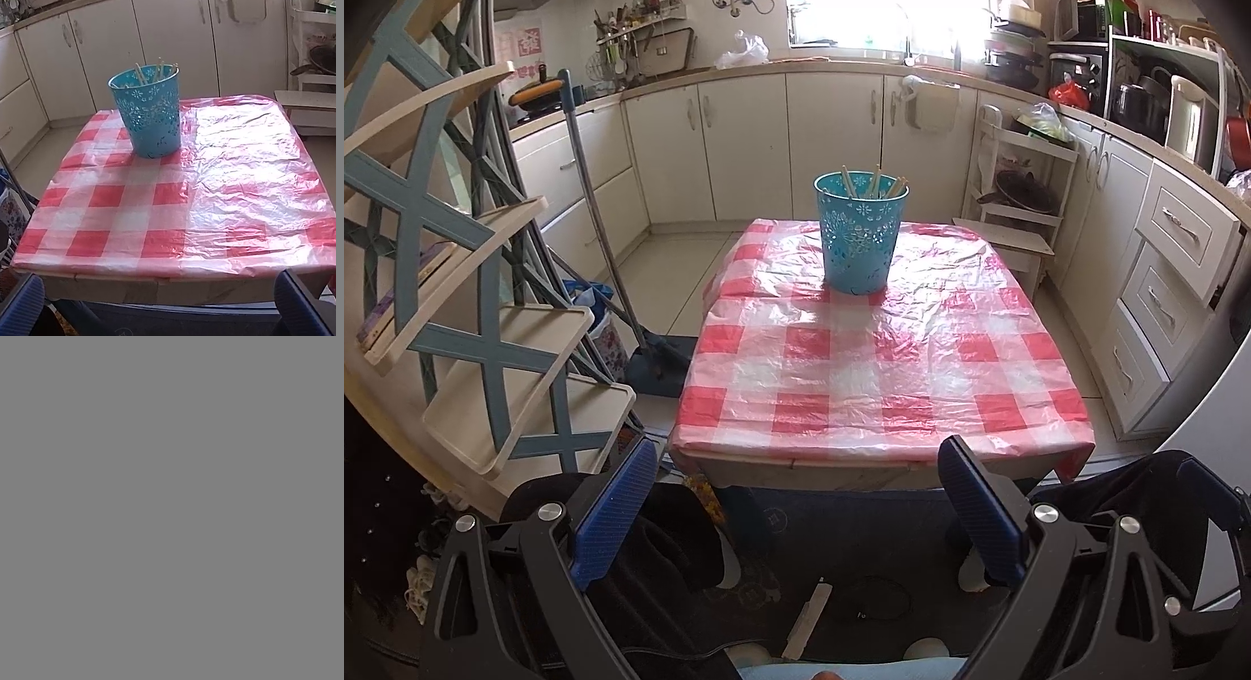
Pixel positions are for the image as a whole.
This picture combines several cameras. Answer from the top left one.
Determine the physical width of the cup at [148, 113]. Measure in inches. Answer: I'd estimate 4.4 in.
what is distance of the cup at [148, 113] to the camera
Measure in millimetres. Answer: Maybe 492 mm.
